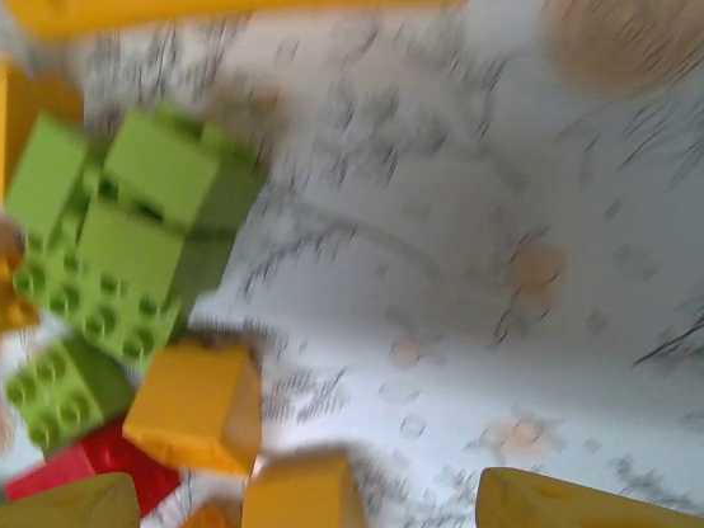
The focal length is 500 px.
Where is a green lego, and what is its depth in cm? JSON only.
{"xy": [73, 390], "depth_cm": 16.2}
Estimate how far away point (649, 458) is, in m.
0.131
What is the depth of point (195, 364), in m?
0.152
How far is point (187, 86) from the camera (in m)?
0.158
